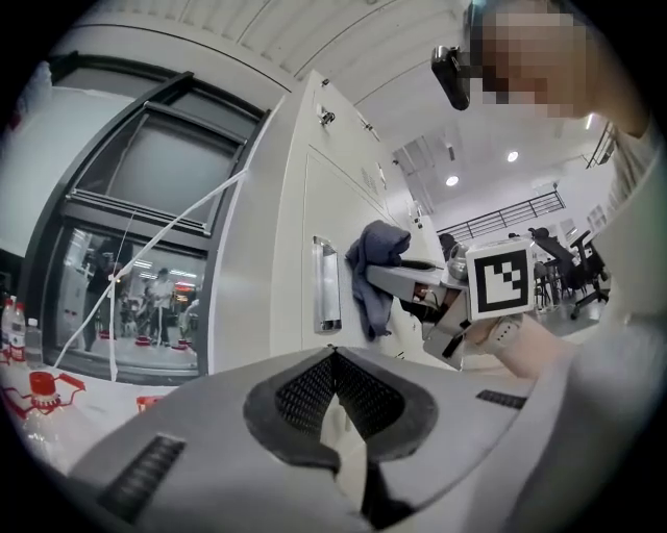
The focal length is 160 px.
Please report how much more distance separates the camera from the spot at pixel <377, 198> than from the cloth seen at <374, 305>. Give it in inches. Digits only.
Answer: 8.1
For this image, determine the depth of the spot at pixel <354, 159>. Give it in inches. Digits only.
Answer: 14.5
whether the spot at pixel <374, 297> is farther from the viewer than the spot at pixel <409, 149>
True or false?
Answer: False.
distance camera the spot at pixel <439, 214>
Give it in inches. Digits only.
Answer: 234.6
What is the depth value of the spot at pixel <353, 336> (inches)? Digits only.
Answer: 7.4
